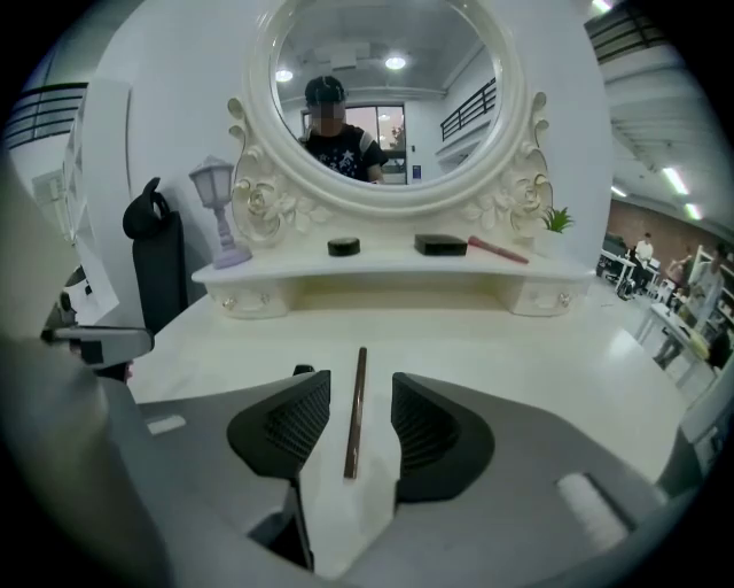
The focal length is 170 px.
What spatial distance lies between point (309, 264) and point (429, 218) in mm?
219

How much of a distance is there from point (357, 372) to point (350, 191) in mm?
265

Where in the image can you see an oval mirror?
(384, 98)

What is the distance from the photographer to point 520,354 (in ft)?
0.560

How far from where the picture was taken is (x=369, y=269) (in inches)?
8.52

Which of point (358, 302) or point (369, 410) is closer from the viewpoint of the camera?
point (369, 410)

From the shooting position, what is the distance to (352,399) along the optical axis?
0.154 m

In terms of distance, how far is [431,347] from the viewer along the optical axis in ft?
0.664

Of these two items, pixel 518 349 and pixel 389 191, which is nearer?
pixel 518 349

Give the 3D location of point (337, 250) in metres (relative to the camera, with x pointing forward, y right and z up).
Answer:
(0.241, -0.038, 0.055)

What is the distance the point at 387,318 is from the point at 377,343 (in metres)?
0.053

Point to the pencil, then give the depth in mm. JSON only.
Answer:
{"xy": [354, 415], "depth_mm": 132}

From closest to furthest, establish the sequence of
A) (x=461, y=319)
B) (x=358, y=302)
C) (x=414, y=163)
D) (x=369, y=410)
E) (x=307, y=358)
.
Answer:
(x=369, y=410) < (x=307, y=358) < (x=461, y=319) < (x=358, y=302) < (x=414, y=163)

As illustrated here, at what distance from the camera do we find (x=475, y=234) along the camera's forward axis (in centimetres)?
28.5

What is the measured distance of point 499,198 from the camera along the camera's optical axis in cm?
24.6

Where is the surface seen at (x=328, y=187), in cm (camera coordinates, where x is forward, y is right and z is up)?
(26.1, -6.0, 16.9)

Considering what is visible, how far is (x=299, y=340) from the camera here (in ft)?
0.743

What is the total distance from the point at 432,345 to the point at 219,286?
34.2 cm

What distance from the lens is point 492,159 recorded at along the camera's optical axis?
20.8cm
